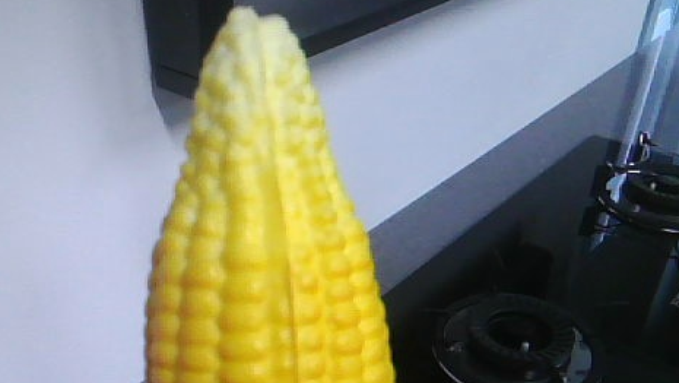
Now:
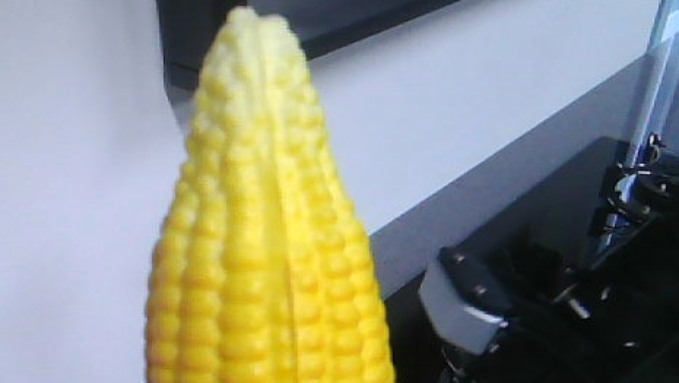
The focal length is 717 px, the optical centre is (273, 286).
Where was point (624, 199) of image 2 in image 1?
[614, 198]
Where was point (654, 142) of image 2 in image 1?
[644, 141]
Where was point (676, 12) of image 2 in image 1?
[666, 10]
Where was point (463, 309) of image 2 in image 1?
moved
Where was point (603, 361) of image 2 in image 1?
moved
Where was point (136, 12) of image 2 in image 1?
[122, 15]
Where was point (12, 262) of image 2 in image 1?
out of view
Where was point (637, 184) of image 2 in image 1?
[627, 183]
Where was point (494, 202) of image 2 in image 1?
[485, 202]
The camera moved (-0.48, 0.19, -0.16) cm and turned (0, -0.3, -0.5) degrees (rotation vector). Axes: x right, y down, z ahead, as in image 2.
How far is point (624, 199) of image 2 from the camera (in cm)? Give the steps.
Same point in image 1: (614, 198)
Lens distortion: small
Corrected for the turn = (614, 198) rotated by (0, 0.3, 0.5) degrees = (619, 201)
Parallax in x = 619 - 624 = -5 px, too small to triangulate
Estimated depth ≈ 91.2 cm
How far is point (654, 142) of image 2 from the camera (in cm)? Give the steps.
Same point in image 1: (644, 141)
Lens distortion: small
Corrected for the turn = (644, 141) rotated by (0, 0.3, 0.5) degrees = (650, 144)
Parallax in x = 650 - 654 = -4 px, too small to triangulate
Estimated depth ≈ 96.5 cm
